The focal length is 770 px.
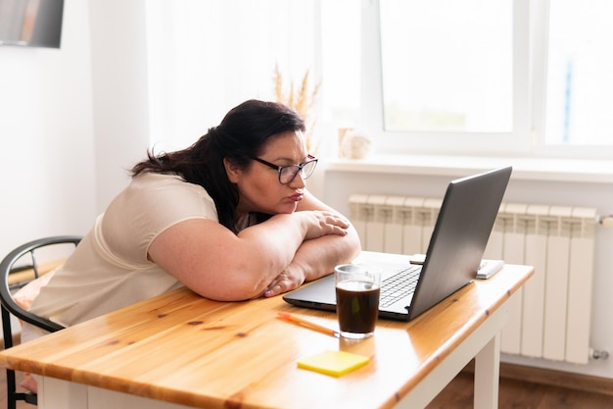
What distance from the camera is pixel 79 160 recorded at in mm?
3711

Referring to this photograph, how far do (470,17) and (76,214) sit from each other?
204 cm

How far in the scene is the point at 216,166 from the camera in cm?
187

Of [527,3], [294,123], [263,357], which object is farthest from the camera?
[527,3]

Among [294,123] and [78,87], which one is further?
[78,87]

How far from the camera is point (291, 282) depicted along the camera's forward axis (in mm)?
1693

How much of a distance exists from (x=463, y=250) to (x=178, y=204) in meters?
0.61

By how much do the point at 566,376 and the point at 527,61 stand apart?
129 cm

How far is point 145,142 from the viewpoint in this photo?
12.1 ft

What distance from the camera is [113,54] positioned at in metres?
3.71

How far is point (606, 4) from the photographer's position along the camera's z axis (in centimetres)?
308

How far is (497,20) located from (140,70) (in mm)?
1644

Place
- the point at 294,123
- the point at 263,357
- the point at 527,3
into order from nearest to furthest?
1. the point at 263,357
2. the point at 294,123
3. the point at 527,3

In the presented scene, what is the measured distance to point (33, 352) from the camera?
129cm

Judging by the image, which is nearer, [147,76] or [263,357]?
[263,357]

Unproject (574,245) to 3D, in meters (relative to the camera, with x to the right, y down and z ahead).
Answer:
(1.01, 0.16, 2.92)

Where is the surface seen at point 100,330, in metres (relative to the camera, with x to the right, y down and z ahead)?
(-0.38, 0.23, 1.41)

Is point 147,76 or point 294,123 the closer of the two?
point 294,123

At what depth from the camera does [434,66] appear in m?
3.45

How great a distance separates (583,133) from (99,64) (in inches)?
88.7

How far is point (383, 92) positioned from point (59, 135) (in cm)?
152

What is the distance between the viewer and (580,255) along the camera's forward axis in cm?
292

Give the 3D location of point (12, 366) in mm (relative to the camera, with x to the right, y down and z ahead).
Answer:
(-479, 263, 1258)
